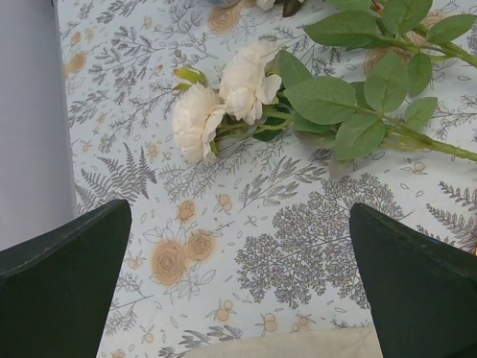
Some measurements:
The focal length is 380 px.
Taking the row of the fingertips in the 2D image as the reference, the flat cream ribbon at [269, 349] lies below it.
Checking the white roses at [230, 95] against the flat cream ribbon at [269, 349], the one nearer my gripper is the white roses.
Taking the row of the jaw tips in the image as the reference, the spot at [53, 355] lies below it.
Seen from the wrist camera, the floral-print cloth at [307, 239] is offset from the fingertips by 5.7 cm right.
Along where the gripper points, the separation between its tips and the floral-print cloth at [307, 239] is 7.7 cm.
